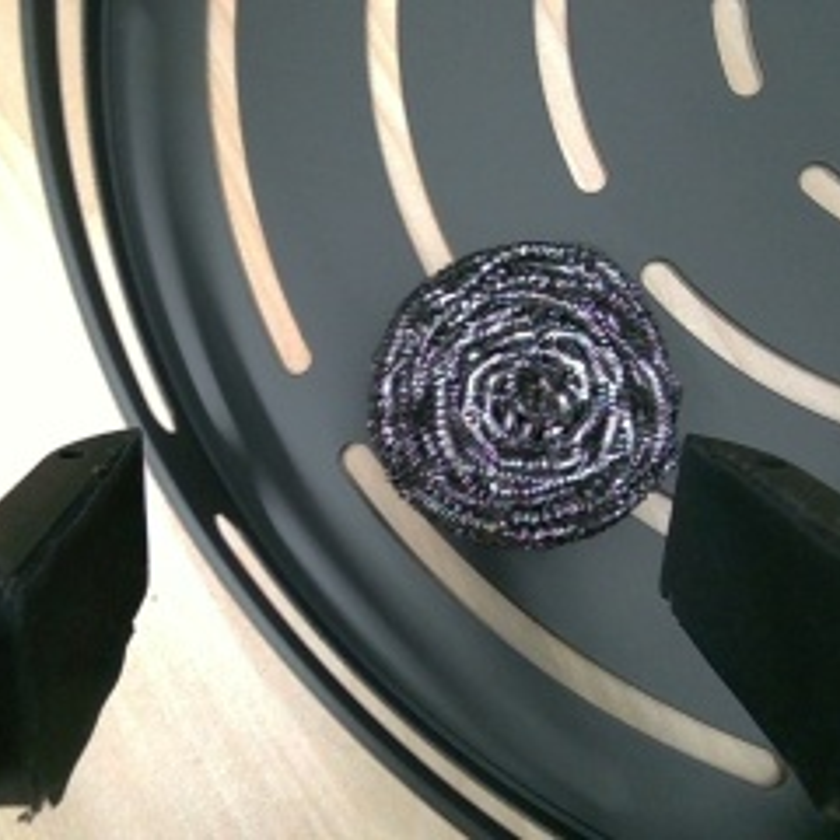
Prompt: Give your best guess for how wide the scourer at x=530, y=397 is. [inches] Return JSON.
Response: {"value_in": 2.2}

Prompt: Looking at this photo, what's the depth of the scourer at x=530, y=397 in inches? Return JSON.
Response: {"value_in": 5.4}

